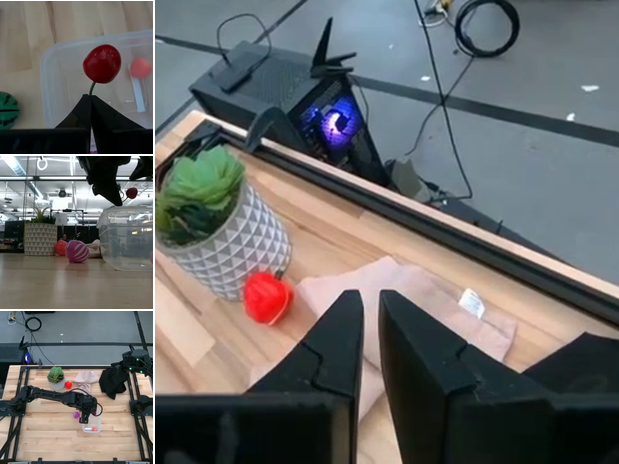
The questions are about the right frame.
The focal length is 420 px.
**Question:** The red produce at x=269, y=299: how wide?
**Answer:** 6.1 cm.

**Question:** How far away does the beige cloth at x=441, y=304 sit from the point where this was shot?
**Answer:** 40.7 cm.

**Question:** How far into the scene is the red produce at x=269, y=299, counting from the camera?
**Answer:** 48.6 cm.

